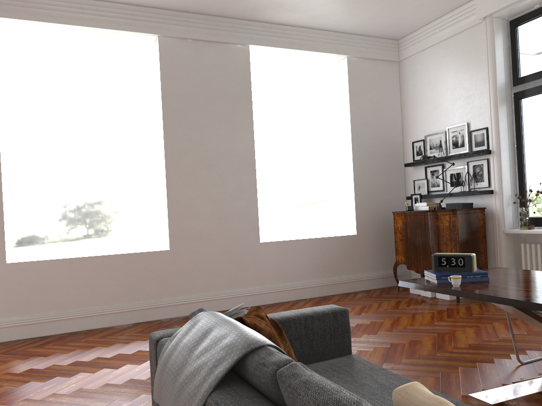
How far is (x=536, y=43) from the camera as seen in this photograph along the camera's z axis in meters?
5.83

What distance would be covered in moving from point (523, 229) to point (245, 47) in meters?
4.37

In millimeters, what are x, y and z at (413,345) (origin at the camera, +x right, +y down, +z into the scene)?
(1304, 1211, 4291)

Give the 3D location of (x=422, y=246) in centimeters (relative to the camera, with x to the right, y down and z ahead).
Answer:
(208, 45, 643)

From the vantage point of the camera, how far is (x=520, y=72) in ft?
19.9

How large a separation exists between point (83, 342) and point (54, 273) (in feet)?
3.24

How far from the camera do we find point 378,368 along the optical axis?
2.62m

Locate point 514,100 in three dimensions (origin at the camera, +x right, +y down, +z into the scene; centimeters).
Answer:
(317, -147, 612)

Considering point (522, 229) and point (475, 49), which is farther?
point (475, 49)

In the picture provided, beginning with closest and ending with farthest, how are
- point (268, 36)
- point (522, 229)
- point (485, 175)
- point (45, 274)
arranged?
point (45, 274) < point (522, 229) < point (485, 175) < point (268, 36)

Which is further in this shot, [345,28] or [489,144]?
[345,28]

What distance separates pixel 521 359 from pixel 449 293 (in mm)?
1418

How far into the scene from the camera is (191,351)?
2.04 m

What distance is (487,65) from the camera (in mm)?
6118

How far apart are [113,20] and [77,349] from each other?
391cm

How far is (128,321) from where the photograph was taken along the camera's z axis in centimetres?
582

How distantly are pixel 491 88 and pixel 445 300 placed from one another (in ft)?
9.31

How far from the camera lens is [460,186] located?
664 cm

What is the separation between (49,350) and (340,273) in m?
4.10

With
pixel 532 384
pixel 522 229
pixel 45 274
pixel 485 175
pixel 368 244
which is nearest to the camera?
pixel 532 384

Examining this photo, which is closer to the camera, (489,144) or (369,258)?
(489,144)

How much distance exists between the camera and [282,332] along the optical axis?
267 cm

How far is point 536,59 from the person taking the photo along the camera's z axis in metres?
5.84
